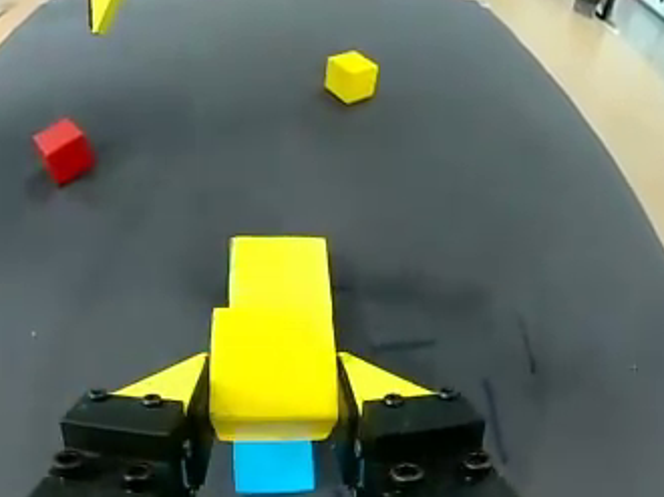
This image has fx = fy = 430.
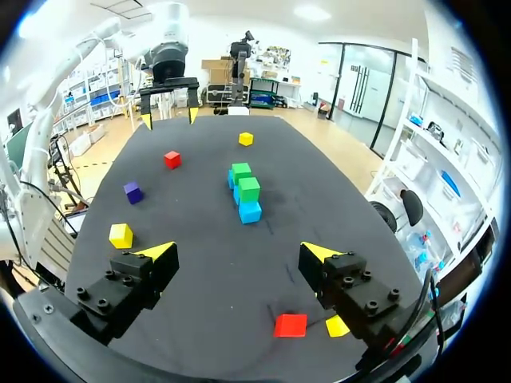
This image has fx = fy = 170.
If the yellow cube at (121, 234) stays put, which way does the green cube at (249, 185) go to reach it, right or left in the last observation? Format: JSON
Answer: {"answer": "left"}
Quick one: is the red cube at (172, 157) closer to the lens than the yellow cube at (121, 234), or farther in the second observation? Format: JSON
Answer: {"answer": "farther"}
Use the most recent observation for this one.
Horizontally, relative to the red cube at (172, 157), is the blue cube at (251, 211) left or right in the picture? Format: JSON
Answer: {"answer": "right"}
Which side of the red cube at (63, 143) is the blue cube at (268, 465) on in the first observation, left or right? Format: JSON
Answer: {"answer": "right"}
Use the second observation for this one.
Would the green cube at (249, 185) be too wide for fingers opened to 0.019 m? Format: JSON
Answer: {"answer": true}
